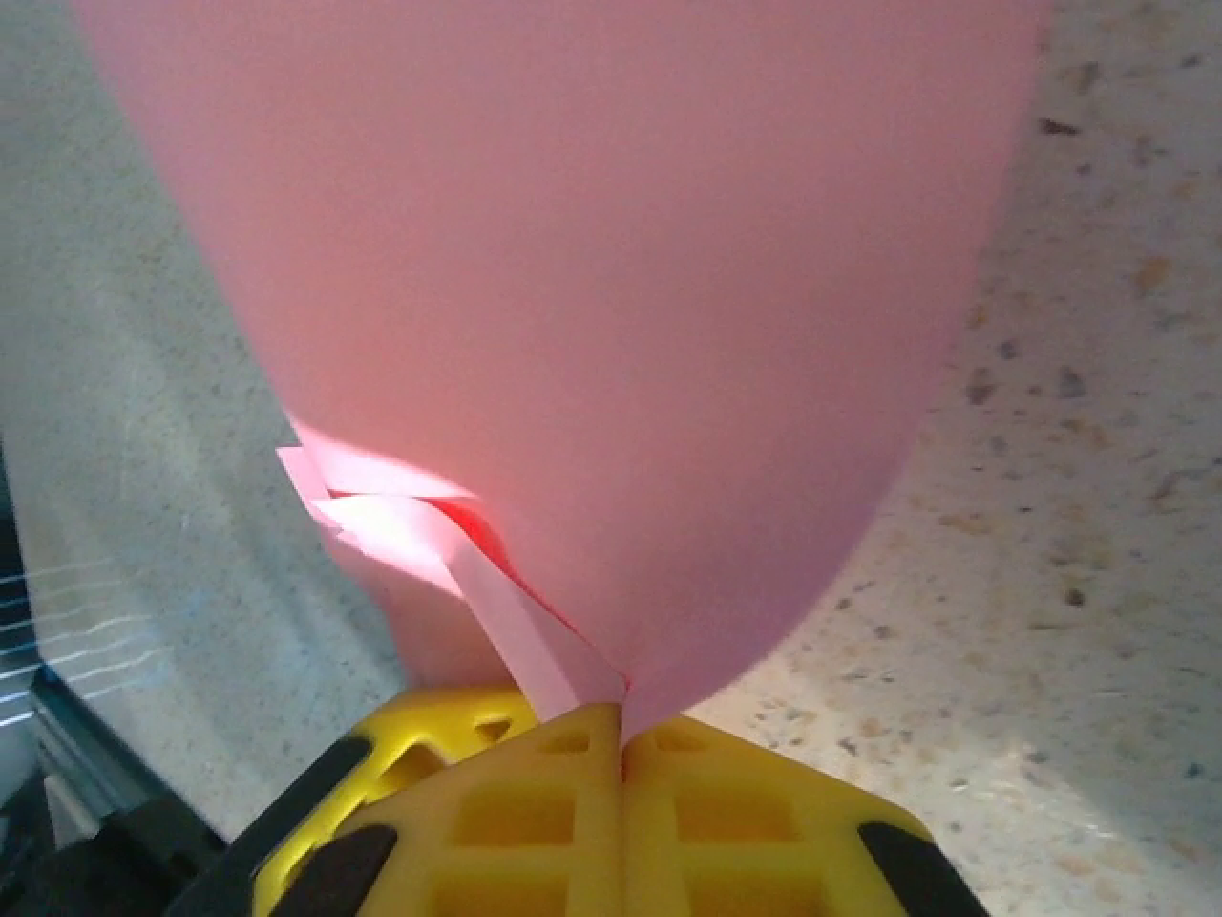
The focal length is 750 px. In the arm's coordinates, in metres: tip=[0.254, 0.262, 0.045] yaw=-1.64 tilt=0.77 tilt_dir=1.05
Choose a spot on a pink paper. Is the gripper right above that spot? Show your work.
Pink paper: at (613, 266)
Where the gripper would land: (772, 656)
Error right in the picture ≈ -0.029 m
Error up in the picture ≈ 0.063 m
Picture right, in the arm's axes = (cos(yaw), sin(yaw)) = (cos(-1.64), sin(-1.64)) = (-0.069, -0.998)
Picture up, in the arm's axes = (-sin(yaw), cos(yaw)) = (0.998, -0.069)
Move = error right × picture right + error up × picture up = -0.029 × (-0.069, -0.998) + 0.063 × (0.998, -0.069) = (0.065, 0.025) m
Goal = tip + move = (0.254, 0.262) + (0.065, 0.025) = (0.319, 0.287) m
Distance to move = √(0.065² + 0.025²) = 0.070 m
Lined up (within 0.02 m)? 0.070 ≥ 0.02, so no
